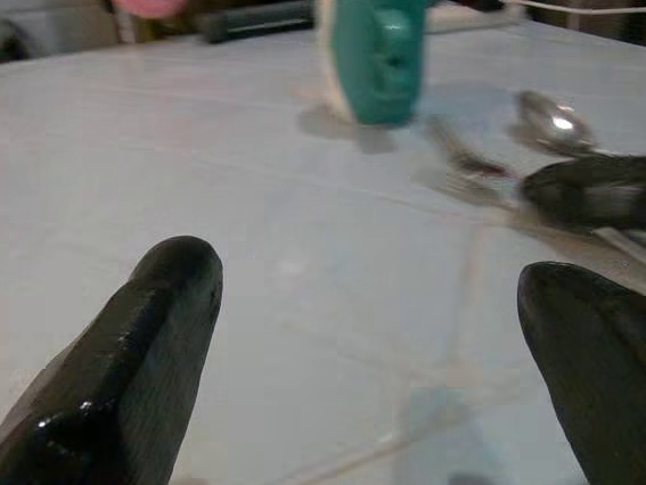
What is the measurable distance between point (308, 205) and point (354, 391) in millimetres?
129

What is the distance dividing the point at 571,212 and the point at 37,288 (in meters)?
0.25

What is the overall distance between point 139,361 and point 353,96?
29.5 cm

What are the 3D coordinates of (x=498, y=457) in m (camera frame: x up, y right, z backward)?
(-0.064, 0.053, -0.136)

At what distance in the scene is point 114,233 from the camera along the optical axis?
25.6 centimetres

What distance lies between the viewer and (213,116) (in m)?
0.40

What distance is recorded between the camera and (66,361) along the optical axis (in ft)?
0.20

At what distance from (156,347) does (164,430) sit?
0.01 meters

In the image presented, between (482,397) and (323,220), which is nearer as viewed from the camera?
(482,397)

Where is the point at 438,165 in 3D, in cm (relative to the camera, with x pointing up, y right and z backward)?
(4.9, 7.3, -29.0)

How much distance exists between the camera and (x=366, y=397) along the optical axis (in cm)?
15.7

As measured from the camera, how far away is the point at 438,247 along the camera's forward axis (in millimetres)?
222

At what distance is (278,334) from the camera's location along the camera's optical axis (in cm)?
18.4

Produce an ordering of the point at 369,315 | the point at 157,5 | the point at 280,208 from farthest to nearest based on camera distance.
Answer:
the point at 157,5 → the point at 280,208 → the point at 369,315

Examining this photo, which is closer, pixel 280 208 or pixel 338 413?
pixel 338 413

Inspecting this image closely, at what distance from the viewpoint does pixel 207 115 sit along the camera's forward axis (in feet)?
1.32

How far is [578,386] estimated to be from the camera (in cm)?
7.7

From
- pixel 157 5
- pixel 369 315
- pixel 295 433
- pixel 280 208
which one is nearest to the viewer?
pixel 295 433

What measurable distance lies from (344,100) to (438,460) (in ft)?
0.86

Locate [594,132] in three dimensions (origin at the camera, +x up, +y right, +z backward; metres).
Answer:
(0.077, 0.191, -0.316)

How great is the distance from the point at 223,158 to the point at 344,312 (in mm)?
178

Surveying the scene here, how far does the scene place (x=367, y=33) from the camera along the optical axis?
0.963 feet

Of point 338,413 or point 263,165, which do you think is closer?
point 338,413
